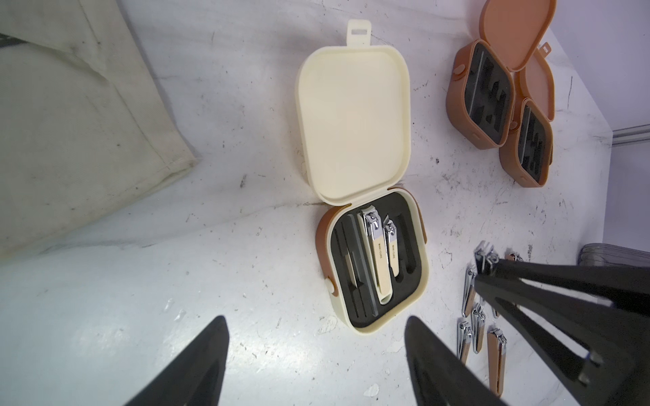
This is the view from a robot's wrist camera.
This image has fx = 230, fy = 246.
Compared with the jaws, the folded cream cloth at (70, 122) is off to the left.
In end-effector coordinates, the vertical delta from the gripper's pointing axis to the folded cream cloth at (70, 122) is 6.7 cm up.
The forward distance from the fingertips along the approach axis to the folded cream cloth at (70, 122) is 6.6 cm.
